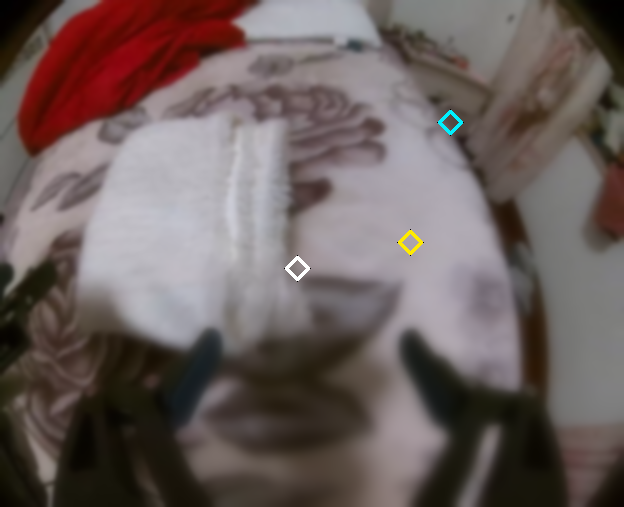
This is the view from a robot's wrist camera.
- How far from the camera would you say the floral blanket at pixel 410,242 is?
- 31.3cm
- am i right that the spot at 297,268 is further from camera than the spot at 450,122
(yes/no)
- no
